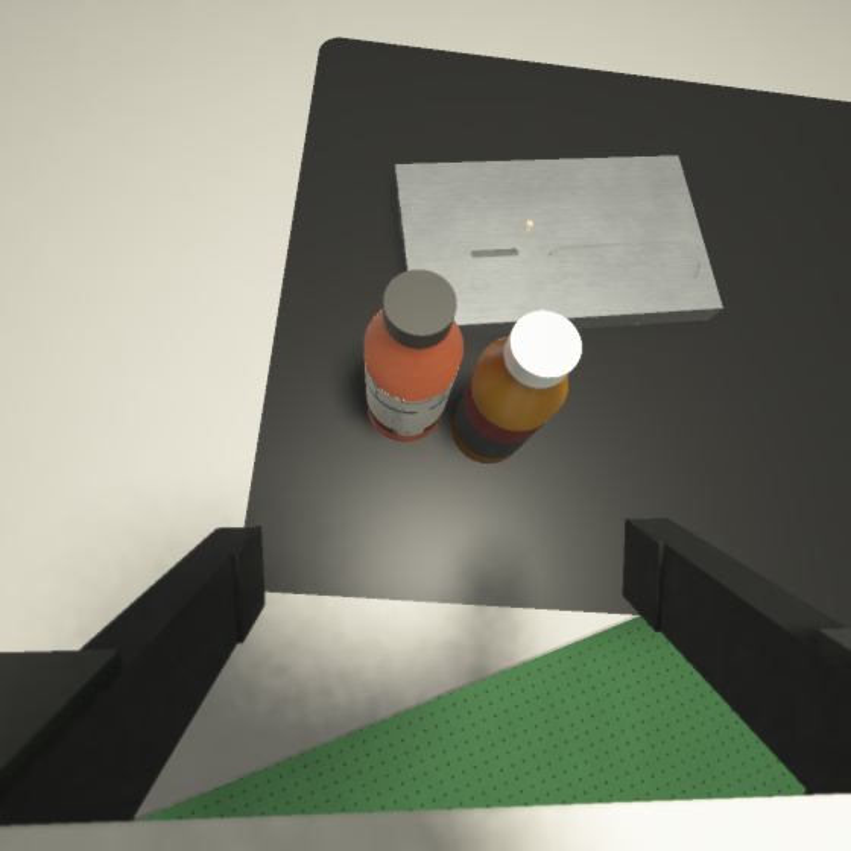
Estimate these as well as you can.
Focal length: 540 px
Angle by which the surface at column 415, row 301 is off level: 0°
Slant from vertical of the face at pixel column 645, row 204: 90°
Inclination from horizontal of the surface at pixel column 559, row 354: 0°
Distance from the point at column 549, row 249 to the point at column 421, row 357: 18cm
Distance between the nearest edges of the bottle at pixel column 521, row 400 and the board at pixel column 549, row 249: 4cm
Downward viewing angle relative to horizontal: 73°
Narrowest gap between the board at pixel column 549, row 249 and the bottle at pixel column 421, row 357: 2cm
